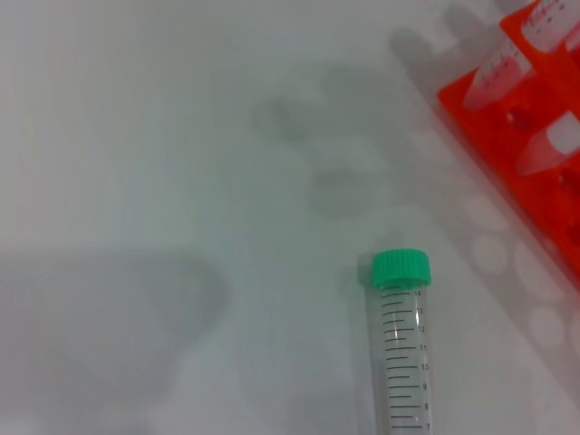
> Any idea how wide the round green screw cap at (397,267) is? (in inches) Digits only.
0.5
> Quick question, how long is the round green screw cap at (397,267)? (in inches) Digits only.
0.7
